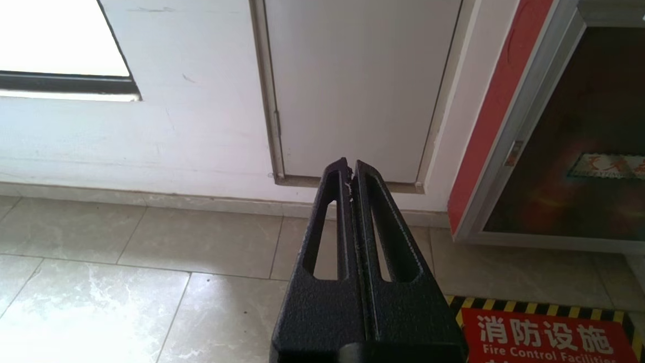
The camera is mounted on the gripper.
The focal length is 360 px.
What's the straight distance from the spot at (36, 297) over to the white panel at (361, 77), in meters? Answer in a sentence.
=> The real-world distance between the spot at (36, 297) and the white panel at (361, 77) is approximately 1.359 meters.
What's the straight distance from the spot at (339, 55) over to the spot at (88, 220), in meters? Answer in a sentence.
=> The real-world distance between the spot at (339, 55) and the spot at (88, 220) is approximately 1.244 meters.
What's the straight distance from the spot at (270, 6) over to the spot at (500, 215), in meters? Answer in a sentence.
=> The real-world distance between the spot at (270, 6) and the spot at (500, 215) is approximately 0.912 meters.
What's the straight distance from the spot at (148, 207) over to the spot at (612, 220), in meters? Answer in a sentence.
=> The real-world distance between the spot at (148, 207) and the spot at (612, 220) is approximately 1.689 meters.
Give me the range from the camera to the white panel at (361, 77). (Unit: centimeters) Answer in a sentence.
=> The z-distance from the camera to the white panel at (361, 77) is 107.0 centimeters.
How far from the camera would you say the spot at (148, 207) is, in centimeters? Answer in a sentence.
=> The estimated depth of the spot at (148, 207) from the camera is 153.7 centimeters.
